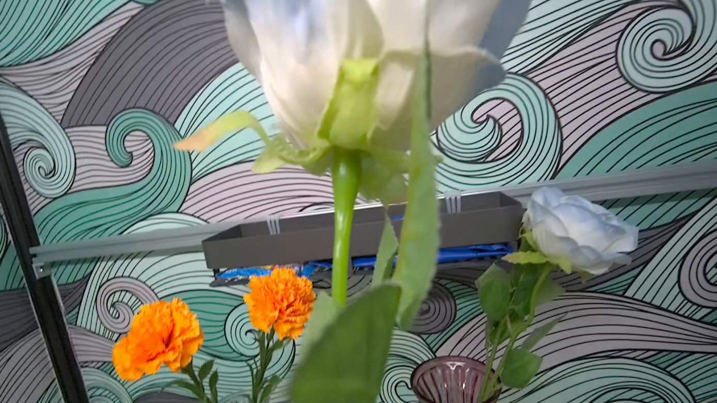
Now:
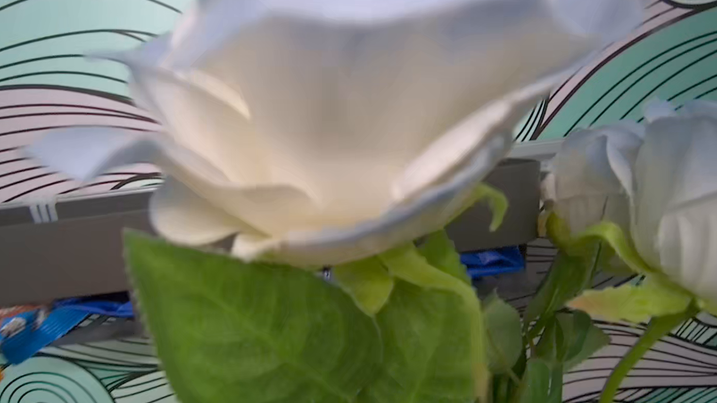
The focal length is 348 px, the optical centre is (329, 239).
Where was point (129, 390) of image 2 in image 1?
hidden
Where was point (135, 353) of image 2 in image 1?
hidden
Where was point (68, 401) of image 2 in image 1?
hidden
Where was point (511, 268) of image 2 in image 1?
[505, 250]
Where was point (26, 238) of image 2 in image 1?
[302, 233]
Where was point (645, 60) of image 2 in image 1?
[629, 127]
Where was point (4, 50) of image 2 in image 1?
[254, 143]
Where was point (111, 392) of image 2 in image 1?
hidden
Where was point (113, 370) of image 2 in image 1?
hidden
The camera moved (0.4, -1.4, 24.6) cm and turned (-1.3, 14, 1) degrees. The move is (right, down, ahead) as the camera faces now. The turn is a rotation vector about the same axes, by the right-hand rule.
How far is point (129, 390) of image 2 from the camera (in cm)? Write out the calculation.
Match in image 1: hidden, so can't triangulate
Depth ≈ 36.4 cm
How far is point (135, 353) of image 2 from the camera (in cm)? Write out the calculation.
Match in image 1: hidden, so can't triangulate
Depth ≈ 35.6 cm
